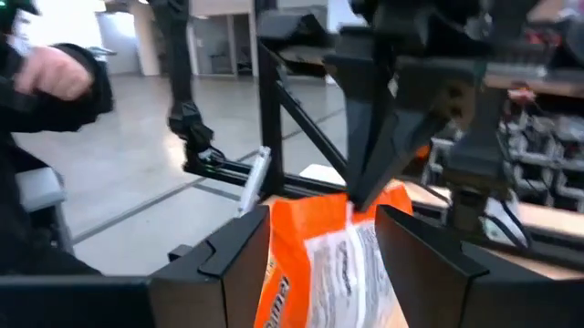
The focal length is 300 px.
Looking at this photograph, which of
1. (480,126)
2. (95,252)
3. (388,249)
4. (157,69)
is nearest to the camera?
(388,249)

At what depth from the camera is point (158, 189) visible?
2.514m

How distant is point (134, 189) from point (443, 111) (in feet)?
9.170

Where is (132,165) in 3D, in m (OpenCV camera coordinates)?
(-1.662, -0.001, 3.024)

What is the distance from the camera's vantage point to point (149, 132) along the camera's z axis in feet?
13.145

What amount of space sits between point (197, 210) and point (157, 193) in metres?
0.507

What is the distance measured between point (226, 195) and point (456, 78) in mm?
2393

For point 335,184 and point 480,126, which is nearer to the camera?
point 480,126

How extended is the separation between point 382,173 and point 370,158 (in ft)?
0.038

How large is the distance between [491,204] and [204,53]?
591.4 cm

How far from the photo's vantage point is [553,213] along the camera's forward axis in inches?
20.62

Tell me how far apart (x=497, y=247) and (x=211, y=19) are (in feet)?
19.464

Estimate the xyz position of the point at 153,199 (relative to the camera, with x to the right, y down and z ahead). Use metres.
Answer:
(-1.114, 0.275, 2.335)

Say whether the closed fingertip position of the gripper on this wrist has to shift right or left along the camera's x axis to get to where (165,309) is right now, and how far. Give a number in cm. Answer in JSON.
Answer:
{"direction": "left", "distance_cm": 2.7}

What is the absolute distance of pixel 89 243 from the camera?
73.17 inches

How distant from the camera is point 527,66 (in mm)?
123

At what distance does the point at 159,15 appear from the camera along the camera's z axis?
0.576 meters

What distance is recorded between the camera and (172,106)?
2.195 ft

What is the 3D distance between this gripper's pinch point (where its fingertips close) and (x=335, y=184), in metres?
0.522

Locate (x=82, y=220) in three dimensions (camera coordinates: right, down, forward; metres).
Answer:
(-1.525, 0.401, 2.106)

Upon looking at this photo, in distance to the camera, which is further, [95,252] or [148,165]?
[148,165]

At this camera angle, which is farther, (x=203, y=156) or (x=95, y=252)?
(x=95, y=252)

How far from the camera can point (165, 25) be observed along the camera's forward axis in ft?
1.907

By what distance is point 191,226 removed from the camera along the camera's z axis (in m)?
2.006

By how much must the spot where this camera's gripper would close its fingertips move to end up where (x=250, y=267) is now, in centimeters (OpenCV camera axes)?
(-2.2, 0.8, -3.1)

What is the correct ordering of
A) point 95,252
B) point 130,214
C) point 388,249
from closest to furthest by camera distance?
1. point 388,249
2. point 95,252
3. point 130,214

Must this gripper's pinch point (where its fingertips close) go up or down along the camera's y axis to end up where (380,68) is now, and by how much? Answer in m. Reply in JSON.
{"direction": "up", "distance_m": 0.065}
